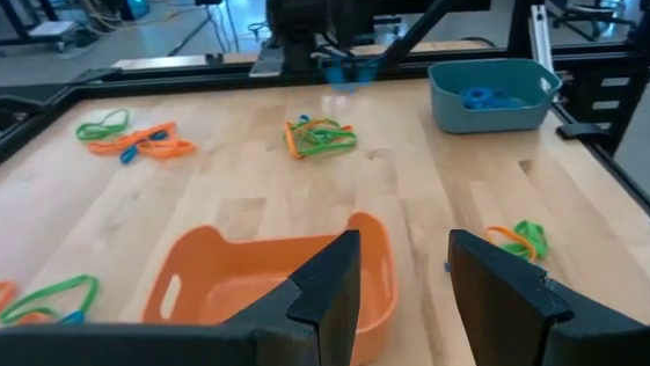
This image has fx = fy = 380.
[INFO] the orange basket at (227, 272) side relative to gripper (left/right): left
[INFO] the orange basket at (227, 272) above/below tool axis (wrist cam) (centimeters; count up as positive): -11.1
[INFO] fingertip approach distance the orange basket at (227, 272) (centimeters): 16.2
